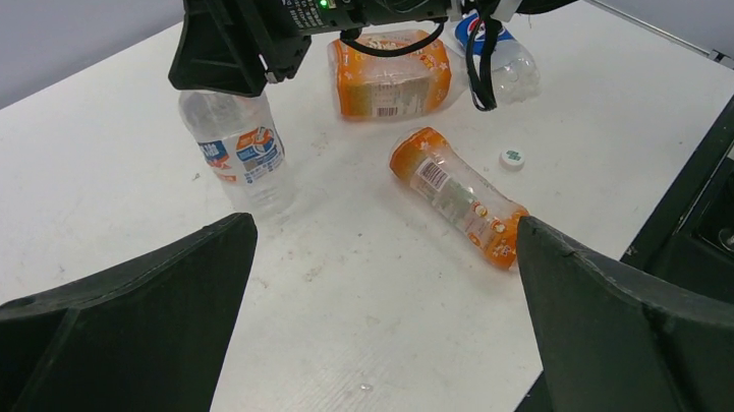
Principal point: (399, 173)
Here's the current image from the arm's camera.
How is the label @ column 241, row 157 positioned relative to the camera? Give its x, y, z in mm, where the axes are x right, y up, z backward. (-135, 14, -376)
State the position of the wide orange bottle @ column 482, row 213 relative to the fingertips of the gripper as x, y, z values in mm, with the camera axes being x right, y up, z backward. (86, -22, -287)
